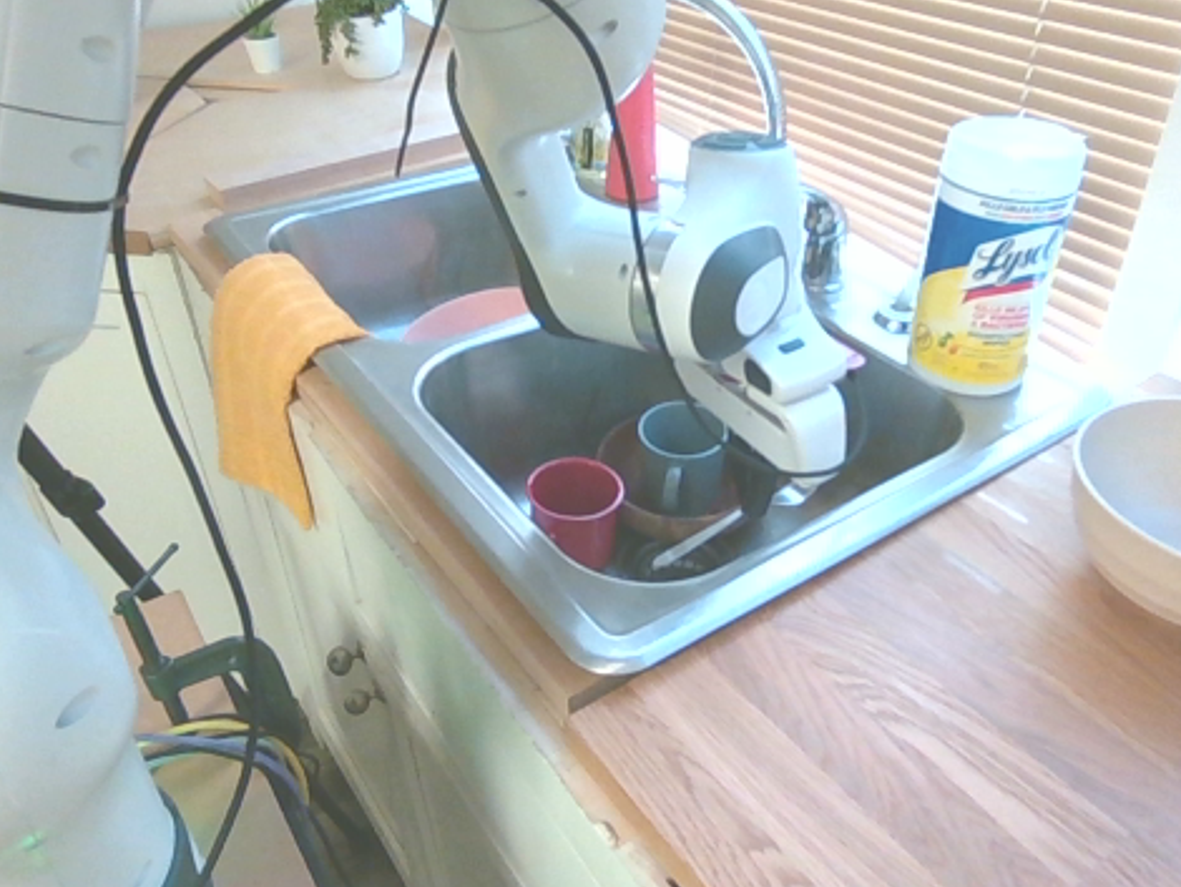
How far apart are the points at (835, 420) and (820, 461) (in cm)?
3.3
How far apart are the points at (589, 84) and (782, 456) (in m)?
0.376
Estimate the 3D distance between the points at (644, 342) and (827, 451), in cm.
17.4
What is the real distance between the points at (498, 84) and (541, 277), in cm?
20.2
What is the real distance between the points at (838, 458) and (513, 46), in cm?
41.4
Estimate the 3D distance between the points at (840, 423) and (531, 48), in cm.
38.8
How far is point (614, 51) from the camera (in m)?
0.466
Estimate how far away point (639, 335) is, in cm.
66.6
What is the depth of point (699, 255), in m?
0.629
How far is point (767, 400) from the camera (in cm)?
74.4
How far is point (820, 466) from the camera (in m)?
0.750
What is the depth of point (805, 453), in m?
0.738
